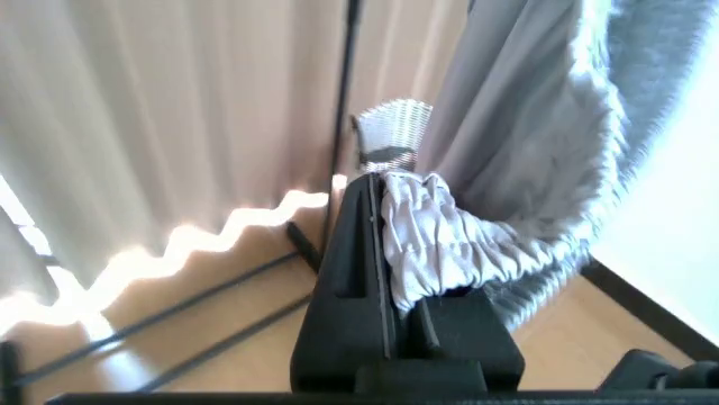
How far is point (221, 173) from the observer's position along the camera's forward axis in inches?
38.18

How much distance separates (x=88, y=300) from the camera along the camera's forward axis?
92.4cm

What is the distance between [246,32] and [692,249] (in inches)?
53.74

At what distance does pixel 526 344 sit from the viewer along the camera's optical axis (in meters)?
1.025

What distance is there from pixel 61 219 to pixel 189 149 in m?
0.306

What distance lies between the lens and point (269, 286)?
104.2 cm

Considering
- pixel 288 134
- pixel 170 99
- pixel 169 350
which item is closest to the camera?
pixel 170 99

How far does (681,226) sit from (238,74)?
4.286ft

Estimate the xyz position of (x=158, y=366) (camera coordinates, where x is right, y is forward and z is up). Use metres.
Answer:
(-0.456, 0.852, -0.389)

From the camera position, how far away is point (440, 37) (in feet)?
3.944

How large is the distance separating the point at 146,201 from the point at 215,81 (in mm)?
337

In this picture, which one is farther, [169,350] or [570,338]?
[570,338]

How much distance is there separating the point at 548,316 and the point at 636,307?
0.332 m

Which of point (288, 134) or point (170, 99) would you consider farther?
point (288, 134)

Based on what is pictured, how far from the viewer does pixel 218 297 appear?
995 millimetres

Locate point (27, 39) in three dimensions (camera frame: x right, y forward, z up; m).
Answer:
(-0.525, 0.591, 0.259)

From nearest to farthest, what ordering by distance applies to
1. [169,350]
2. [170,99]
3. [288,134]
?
[170,99] < [169,350] < [288,134]

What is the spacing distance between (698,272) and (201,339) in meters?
1.429

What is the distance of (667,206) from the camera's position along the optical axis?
1066 millimetres

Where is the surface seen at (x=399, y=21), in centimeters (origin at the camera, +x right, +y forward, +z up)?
(13.3, 104.5, 51.3)

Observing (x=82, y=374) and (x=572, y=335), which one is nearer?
(x=82, y=374)

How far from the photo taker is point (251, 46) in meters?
0.810

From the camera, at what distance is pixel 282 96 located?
93.2 centimetres
